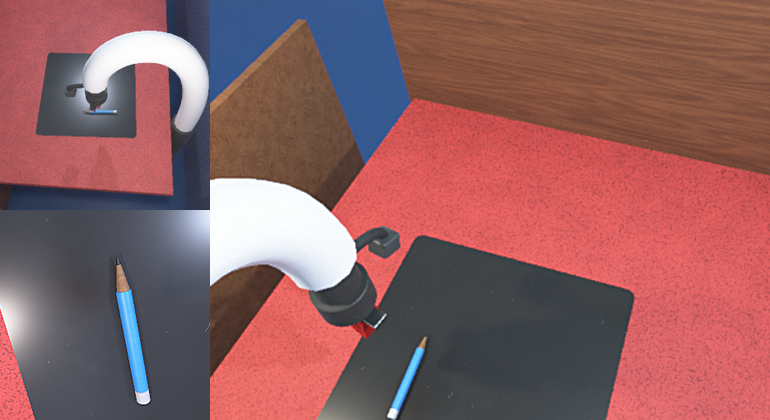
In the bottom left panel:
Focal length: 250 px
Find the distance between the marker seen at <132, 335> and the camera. 19.4 cm.
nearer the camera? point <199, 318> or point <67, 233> Point <67, 233>.
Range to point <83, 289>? 19.1 cm.
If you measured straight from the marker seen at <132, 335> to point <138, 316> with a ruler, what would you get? 1.8 cm.
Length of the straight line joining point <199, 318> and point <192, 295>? 2.0 cm.
